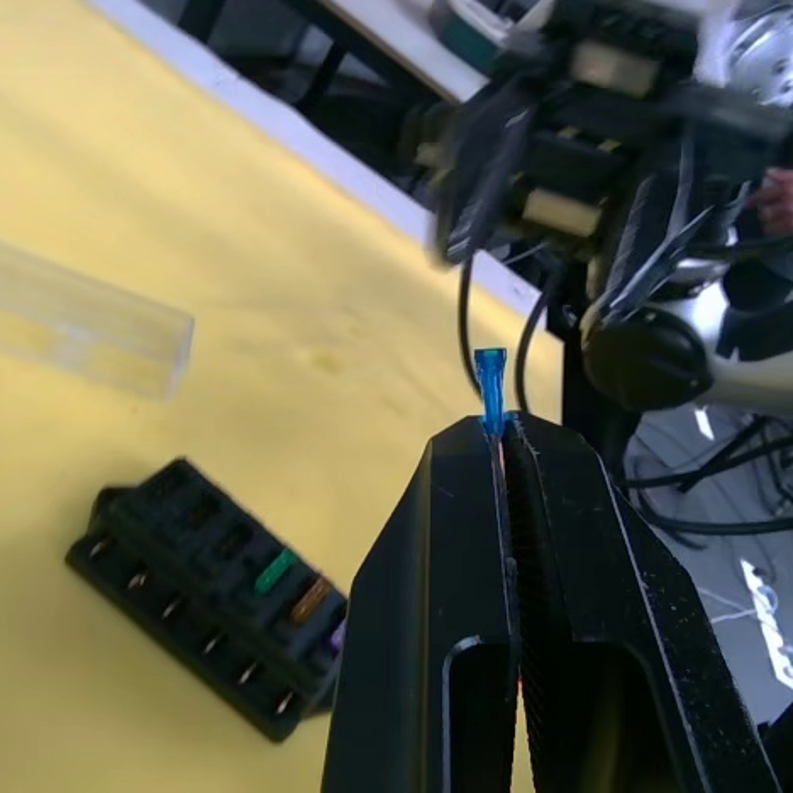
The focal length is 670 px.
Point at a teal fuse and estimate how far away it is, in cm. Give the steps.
Location: (287, 560)
Endpoints: (256, 593), (291, 552)
Apparent size = √((291 − 256)² + (593 − 552)²) = 54 px
Real size ≈ 1.7 cm
Depth = focal length × real size ÷ apparent size = 670 × 1.7 ÷ 54 = 21.1 cm
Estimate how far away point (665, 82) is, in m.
0.164
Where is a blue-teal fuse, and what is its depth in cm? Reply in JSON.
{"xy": [490, 361], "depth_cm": 10.4}
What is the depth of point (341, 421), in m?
0.345
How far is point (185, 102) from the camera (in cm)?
53.6
